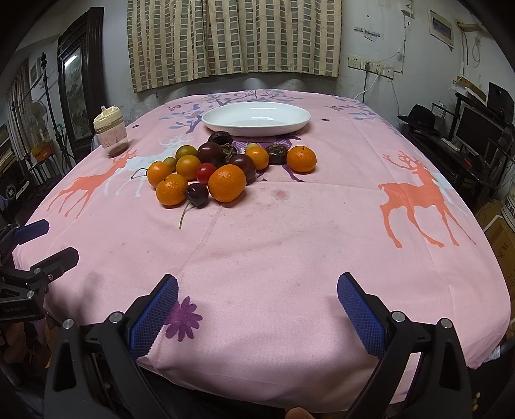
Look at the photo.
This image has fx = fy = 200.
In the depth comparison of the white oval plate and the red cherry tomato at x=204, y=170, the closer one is the red cherry tomato.
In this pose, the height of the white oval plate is 50 mm.
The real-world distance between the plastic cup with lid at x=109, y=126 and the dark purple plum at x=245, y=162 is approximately 381 mm.
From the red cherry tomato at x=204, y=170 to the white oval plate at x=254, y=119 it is 296 mm.
